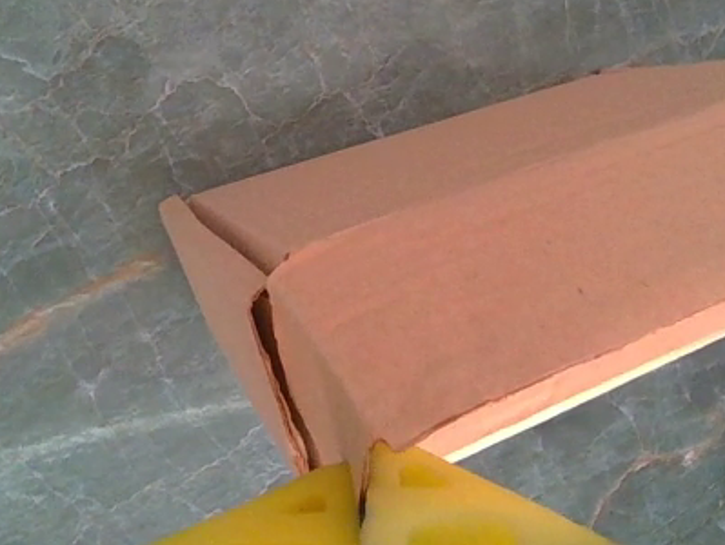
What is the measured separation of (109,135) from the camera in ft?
0.620

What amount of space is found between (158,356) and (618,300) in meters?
0.153

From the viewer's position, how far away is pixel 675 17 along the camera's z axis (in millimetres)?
244

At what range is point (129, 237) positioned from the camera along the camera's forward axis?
198 mm

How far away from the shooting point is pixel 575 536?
6.4cm

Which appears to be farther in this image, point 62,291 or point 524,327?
point 62,291

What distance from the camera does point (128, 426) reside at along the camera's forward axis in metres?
0.212

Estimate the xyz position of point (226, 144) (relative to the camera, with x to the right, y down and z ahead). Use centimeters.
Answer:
(-3.9, -3.6, 20.0)

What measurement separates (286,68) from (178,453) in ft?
0.392

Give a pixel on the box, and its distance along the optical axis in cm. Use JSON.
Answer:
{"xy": [562, 237], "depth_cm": 9.5}

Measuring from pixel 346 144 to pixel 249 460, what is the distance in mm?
103

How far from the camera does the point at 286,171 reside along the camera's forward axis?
0.192 metres

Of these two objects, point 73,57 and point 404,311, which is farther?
point 73,57

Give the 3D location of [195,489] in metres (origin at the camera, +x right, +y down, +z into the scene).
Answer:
(-0.051, 0.067, 0.224)

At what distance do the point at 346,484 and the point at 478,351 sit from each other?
0.021 m

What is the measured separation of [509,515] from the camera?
6.6 cm

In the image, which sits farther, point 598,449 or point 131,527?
point 598,449

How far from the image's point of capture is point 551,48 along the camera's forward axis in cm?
22.9
